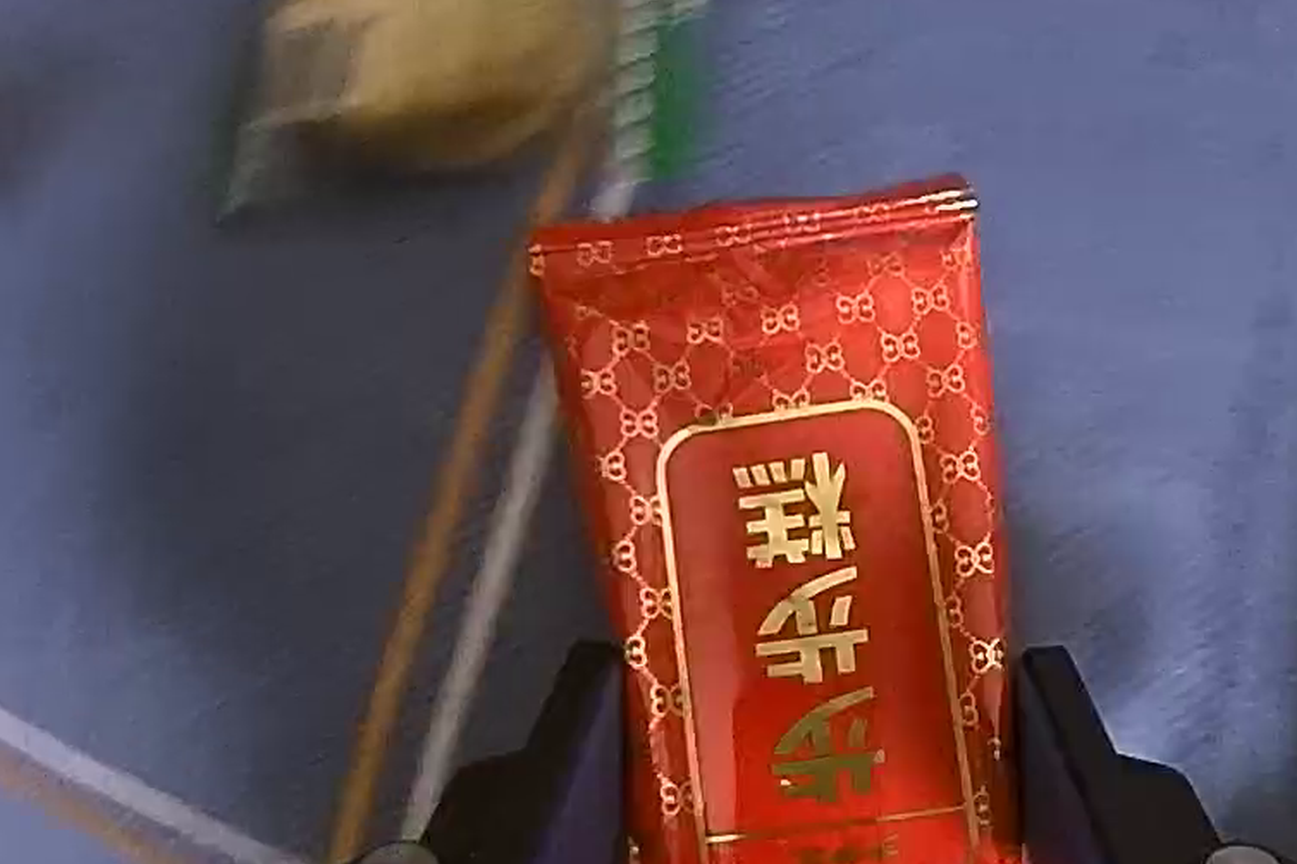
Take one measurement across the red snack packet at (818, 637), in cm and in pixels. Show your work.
Real size ≈ 4.1 cm
Edges: (627, 660), (1005, 616)
Apparent size = √((1005 − 627)² + (660 − 616)²) = 381 px
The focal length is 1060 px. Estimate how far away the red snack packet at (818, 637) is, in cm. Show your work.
Depth = focal length × real size ÷ apparent size = 1060 × 4.1 ÷ 381 = 11.4 cm
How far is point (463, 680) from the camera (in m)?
0.13
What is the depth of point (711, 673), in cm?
11.0
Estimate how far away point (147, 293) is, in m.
0.15
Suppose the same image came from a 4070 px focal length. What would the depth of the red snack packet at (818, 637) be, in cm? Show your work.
Depth = focal length × real size ÷ apparent size = 4070 × 4.1 ÷ 381 = 43.8 cm
